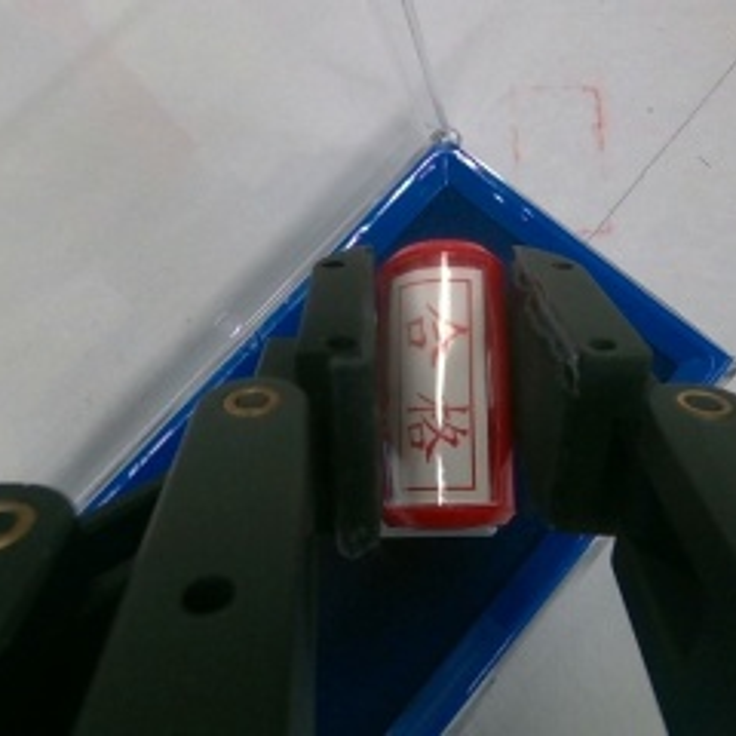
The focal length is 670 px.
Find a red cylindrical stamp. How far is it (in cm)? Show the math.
Position in the image: (443, 326)
Edges: (441, 240), (449, 528)
Size in pixels = sqrt((449 - 441)^2 + (528 - 240)^2) = 288 px
Physical size: about 4.6 cm
Distance = focal length * physical size / size in pixels = 670 * 4.6 / 288 = 10.7 cm
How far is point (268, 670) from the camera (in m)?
0.048
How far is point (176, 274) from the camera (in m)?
0.166
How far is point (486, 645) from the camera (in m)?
0.131
